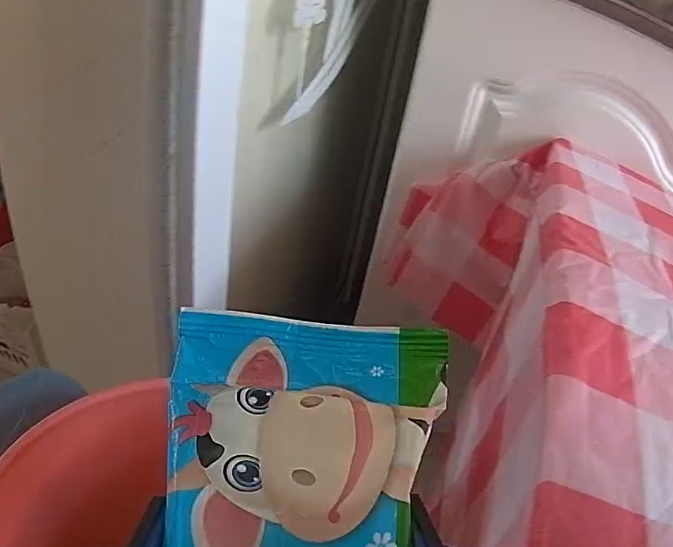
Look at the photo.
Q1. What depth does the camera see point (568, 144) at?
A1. Approx. 48 centimeters.

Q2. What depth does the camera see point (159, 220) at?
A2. Approx. 29 centimeters.

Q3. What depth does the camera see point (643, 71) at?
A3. Approx. 43 centimeters.

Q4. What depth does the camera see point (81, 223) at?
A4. Approx. 36 centimeters.

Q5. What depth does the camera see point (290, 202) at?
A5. Approx. 58 centimeters.

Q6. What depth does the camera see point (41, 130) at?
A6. Approx. 34 centimeters.

